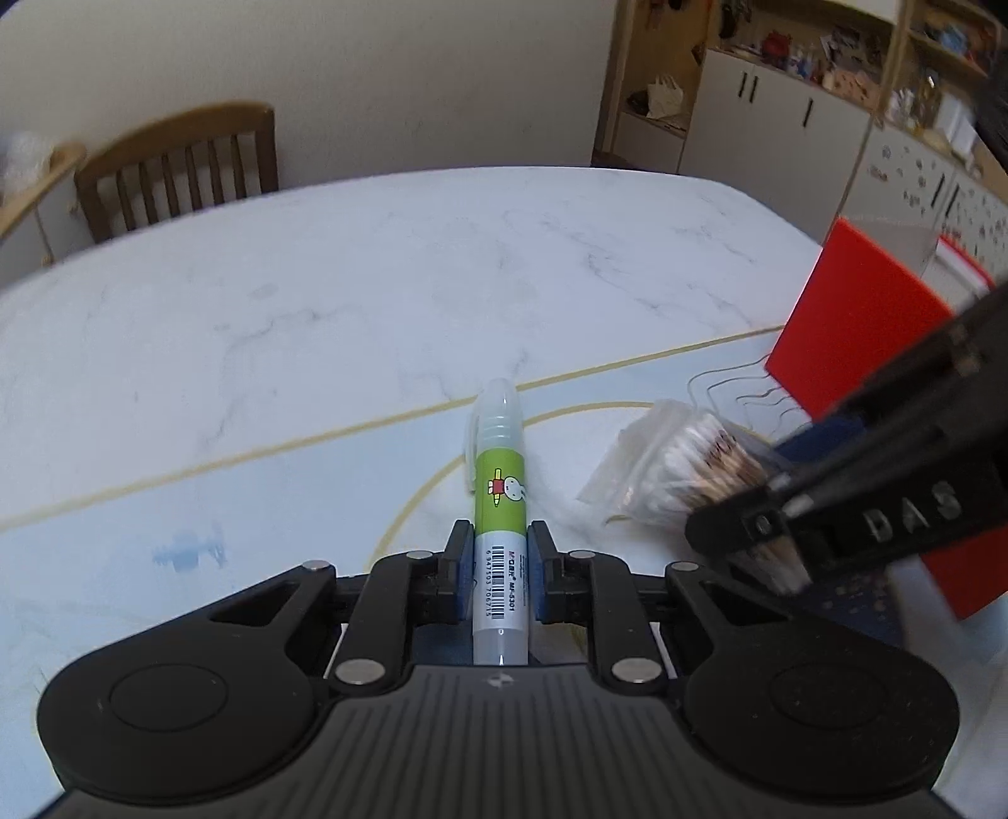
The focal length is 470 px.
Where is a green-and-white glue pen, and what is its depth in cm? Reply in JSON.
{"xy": [495, 450], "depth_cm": 17.5}
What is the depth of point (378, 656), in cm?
6.3
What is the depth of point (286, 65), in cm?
70.3
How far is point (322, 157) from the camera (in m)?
0.901
